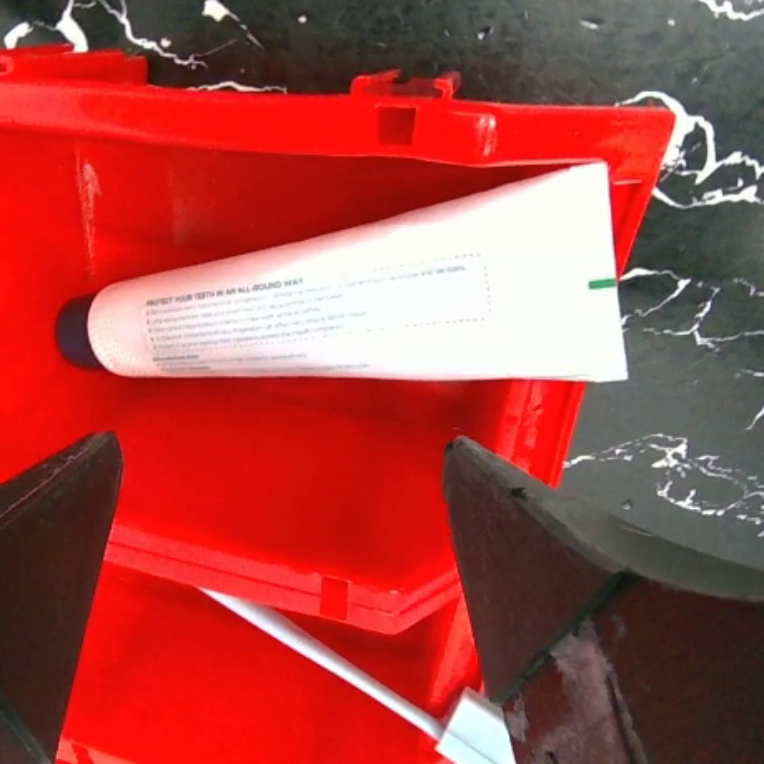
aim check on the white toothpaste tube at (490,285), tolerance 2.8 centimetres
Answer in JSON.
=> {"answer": false}
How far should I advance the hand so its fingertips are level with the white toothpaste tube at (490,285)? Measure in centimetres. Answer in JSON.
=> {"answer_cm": 2.8}
